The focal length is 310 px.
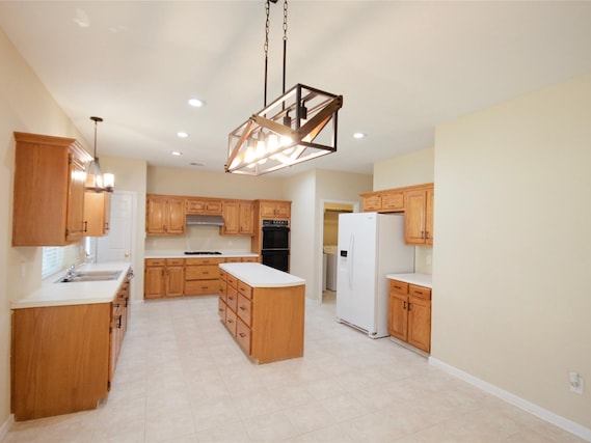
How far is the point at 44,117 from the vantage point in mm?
2961

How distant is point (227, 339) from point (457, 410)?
2.77m

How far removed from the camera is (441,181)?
3.48 metres

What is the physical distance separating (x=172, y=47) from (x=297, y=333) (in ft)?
9.83

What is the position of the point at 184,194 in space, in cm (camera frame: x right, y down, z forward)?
(-245, -60, 700)

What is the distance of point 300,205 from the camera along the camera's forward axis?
22.3ft

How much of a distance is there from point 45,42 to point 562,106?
3914 mm

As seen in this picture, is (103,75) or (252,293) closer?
(103,75)

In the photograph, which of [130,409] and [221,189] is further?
[221,189]

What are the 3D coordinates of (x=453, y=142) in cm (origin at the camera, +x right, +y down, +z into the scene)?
(173, -86, 335)

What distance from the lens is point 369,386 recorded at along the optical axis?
9.80ft

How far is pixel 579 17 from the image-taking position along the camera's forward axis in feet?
5.61

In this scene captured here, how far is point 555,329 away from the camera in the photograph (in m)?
2.46

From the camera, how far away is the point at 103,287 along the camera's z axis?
10.0ft

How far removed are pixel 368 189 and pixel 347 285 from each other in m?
2.71

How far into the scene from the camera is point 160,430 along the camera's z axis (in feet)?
7.72

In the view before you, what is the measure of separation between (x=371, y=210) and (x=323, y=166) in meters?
1.55

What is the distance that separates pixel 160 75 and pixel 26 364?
2472mm

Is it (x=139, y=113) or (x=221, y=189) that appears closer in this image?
(x=139, y=113)

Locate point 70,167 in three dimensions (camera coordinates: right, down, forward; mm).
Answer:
(-1798, -432, 2570)

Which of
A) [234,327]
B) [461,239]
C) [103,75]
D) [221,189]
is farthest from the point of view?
[221,189]

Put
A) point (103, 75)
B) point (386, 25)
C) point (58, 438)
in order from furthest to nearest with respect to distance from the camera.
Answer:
point (103, 75), point (58, 438), point (386, 25)

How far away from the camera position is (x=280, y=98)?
61.0 inches
